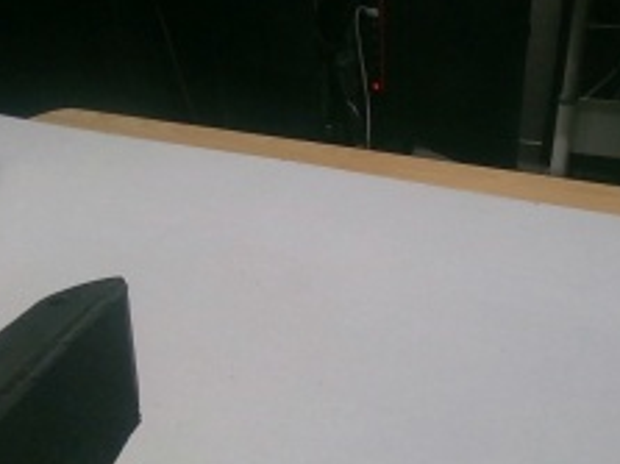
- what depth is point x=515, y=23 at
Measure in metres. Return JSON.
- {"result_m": 1.766}
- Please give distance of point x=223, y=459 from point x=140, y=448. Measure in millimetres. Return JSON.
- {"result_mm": 33}
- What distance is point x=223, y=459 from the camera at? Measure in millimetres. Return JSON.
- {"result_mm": 212}
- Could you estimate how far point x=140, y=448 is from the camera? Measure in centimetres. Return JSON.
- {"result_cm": 22.0}
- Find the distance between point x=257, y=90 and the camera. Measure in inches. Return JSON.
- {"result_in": 65.5}
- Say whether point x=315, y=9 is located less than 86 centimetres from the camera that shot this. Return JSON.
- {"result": false}
